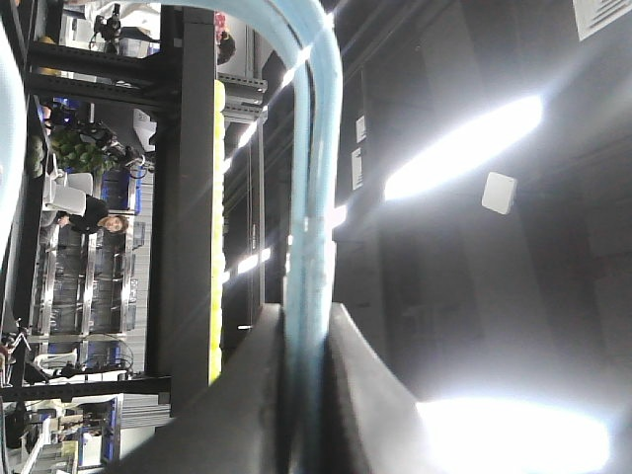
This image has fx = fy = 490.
Is pixel 191,330 at a shallower depth than pixel 311,365? Yes or no?
No
How far does the camera sit from pixel 177,348 (millimetres)? Leave out the unit.
1315
Okay, pixel 217,416 versus pixel 307,175: which one's closer to the camera?
pixel 217,416
what is distance of pixel 300,410 to the camera
(in millimetres) Leave out the unit.
93
the depth at pixel 215,272 (millimetres)? Leave out the unit.
1381
Distance between pixel 191,330 and pixel 215,272 please
(in millimetres) Leave out the unit.
171
